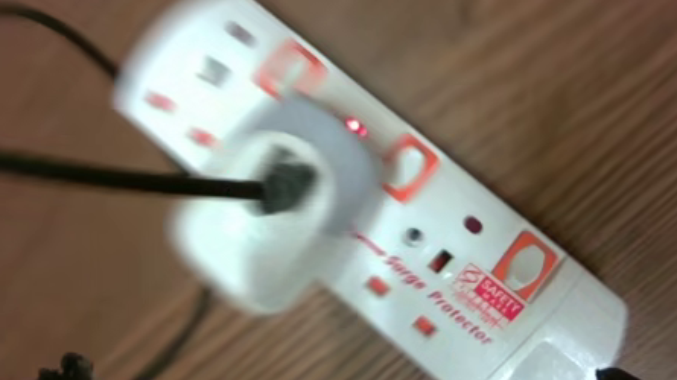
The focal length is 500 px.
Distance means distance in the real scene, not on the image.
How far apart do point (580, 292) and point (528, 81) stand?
0.079 m

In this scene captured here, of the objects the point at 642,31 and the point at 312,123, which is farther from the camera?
the point at 642,31

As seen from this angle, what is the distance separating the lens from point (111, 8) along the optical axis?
0.716 ft

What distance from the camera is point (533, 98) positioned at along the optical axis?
18.5cm

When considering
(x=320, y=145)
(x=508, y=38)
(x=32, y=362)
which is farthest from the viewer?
(x=32, y=362)

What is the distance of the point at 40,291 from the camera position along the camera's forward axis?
9.37 inches

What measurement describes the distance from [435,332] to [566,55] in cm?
11.2

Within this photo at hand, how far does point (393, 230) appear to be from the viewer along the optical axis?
17.3 cm

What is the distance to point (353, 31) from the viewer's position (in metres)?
0.197

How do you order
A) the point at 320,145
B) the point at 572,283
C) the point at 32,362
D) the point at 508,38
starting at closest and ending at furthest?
1. the point at 320,145
2. the point at 572,283
3. the point at 508,38
4. the point at 32,362

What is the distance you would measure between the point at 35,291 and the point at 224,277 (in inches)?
5.62

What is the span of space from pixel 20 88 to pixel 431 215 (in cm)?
19.6

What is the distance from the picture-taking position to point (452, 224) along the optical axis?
0.169 m

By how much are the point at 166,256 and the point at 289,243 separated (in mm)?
99

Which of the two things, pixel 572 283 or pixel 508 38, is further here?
pixel 508 38

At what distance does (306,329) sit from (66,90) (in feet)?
0.497

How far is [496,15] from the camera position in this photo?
0.609 feet

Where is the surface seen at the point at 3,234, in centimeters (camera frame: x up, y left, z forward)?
(-2.2, 16.1, 24.0)

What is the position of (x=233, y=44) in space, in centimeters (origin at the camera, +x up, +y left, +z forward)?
(5.2, 3.7, 18.0)

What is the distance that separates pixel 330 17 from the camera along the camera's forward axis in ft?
0.652

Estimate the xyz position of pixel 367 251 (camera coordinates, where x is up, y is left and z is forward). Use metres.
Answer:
(-0.022, -0.010, 0.175)

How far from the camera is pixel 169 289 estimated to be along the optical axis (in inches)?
8.80
